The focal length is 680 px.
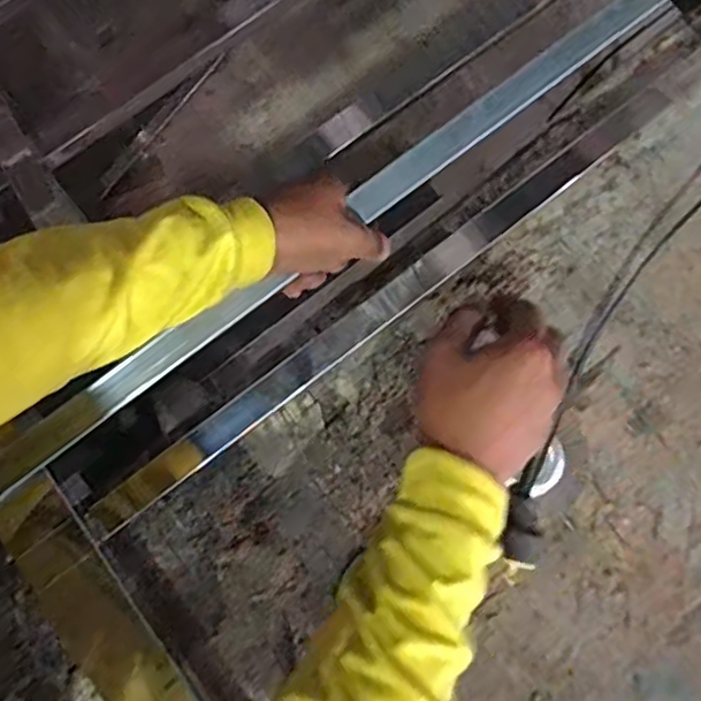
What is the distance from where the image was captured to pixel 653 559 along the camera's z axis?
574 mm

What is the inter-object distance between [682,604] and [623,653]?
2.32 inches

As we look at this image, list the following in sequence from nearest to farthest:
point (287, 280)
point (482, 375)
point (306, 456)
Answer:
point (482, 375) → point (287, 280) → point (306, 456)

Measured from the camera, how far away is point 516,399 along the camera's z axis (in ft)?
1.35

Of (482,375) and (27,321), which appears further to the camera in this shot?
(482,375)

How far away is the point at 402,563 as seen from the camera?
1.253 feet

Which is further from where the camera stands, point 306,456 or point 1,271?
point 306,456

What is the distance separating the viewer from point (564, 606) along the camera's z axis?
1.854 ft

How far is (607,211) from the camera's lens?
1.856 ft

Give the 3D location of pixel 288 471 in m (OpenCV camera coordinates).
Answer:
(-0.049, 0.089, 0.554)

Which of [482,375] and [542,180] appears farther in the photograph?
[542,180]

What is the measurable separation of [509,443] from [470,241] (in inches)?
6.76

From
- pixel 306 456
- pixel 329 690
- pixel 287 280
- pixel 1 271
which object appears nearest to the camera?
pixel 1 271

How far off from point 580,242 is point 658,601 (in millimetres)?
284

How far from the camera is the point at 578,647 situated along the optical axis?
567 millimetres

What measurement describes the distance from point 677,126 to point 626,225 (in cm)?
10.1

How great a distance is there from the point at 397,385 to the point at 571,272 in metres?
0.17

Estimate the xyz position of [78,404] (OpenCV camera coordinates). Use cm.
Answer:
(-18.3, 3.3, 46.4)

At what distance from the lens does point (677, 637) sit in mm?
573

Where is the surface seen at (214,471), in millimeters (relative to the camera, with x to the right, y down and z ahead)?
(-105, 88, 545)

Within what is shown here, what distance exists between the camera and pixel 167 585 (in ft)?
1.78

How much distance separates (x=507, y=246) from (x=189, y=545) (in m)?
0.34

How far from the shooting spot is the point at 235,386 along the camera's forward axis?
0.52 m
